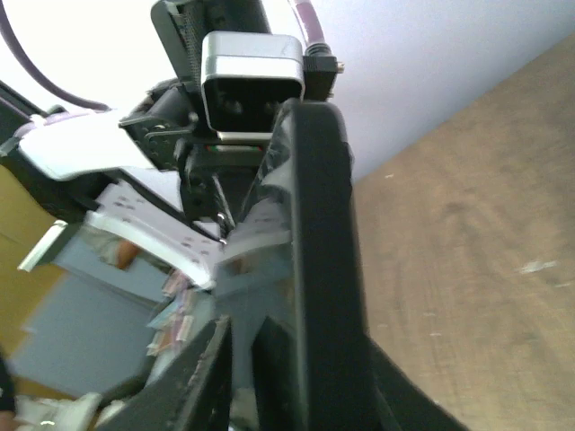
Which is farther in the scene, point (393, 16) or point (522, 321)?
point (393, 16)

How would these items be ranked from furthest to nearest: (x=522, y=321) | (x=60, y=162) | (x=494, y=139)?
(x=494, y=139) → (x=60, y=162) → (x=522, y=321)

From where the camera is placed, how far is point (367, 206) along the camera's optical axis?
2.039 feet

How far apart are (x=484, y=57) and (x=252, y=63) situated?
622mm

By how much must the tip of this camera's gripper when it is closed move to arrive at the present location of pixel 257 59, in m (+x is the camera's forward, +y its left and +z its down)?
(0.045, 0.013, -0.097)

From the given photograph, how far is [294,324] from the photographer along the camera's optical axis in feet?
0.18

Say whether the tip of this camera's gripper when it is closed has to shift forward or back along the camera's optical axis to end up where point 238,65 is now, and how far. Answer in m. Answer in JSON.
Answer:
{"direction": "forward", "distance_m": 0.044}

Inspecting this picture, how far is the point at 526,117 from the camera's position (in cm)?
47.1

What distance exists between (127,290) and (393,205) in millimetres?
3384

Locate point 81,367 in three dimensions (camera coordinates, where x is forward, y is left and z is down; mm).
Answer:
(3004, 1771, 1319)

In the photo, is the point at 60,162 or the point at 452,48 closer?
the point at 60,162

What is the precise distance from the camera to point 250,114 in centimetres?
16.1

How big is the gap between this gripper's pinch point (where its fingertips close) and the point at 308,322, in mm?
44

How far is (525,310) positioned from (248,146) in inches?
11.84

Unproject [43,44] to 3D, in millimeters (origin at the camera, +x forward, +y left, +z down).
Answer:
(649, 453, -320)

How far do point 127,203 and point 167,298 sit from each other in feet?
2.04

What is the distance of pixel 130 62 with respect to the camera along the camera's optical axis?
65.1 centimetres

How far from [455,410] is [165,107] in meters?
0.36

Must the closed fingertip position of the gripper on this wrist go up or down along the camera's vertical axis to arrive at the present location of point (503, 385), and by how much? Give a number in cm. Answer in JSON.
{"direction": "down", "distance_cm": 11.1}

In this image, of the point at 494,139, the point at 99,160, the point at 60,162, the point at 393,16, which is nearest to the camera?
the point at 99,160

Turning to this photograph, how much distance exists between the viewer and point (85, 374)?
118.11 inches

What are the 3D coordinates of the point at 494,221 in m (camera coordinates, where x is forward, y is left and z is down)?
(0.407, -0.244, 0.007)

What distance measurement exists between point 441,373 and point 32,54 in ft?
2.79

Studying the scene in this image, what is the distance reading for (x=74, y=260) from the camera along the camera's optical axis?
10.492 ft

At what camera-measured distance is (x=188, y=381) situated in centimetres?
6.1

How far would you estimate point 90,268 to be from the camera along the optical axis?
3.25 metres

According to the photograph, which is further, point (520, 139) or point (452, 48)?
point (452, 48)
